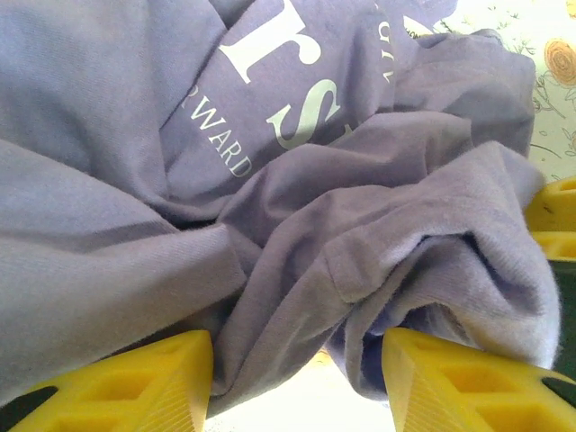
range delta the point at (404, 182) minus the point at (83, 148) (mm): 27
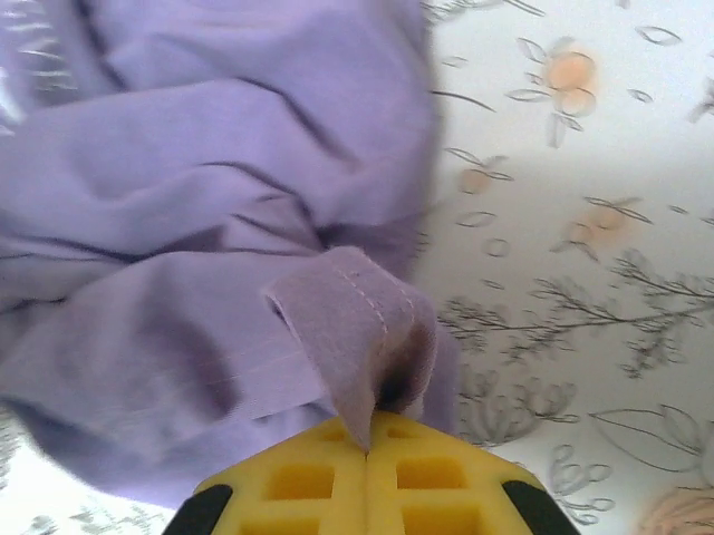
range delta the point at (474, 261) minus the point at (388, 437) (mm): 58
